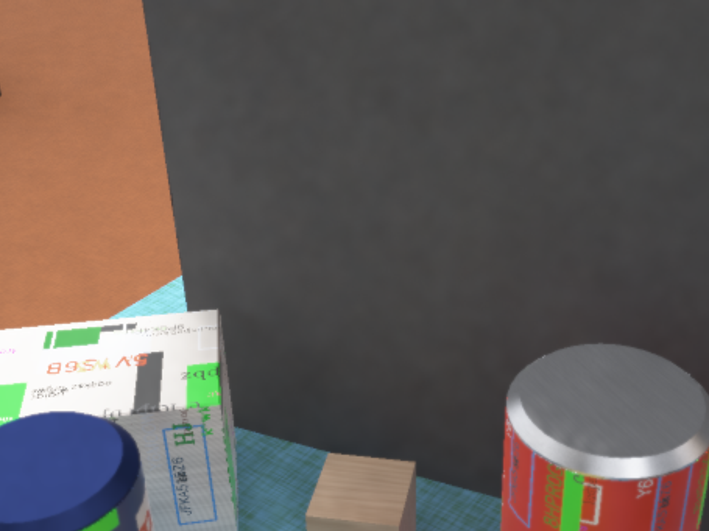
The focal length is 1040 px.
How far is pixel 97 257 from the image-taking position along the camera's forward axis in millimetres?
1953

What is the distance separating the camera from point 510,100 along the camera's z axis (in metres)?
0.364

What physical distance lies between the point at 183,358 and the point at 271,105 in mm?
108

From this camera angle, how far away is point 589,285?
0.386 m

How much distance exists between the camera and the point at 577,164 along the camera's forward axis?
0.364 metres

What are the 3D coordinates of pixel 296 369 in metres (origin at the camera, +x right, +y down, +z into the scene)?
(-0.026, 0.047, 0.474)

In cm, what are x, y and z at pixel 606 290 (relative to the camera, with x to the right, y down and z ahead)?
(9.4, 0.9, 38.4)

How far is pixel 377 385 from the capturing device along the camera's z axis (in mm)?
457

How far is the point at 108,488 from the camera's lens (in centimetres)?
28.2

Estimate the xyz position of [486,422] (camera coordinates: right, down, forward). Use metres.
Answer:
(0.056, 0.067, 0.441)

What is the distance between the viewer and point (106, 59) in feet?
9.423

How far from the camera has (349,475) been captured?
42.3 cm

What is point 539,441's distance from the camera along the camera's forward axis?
12.17 inches
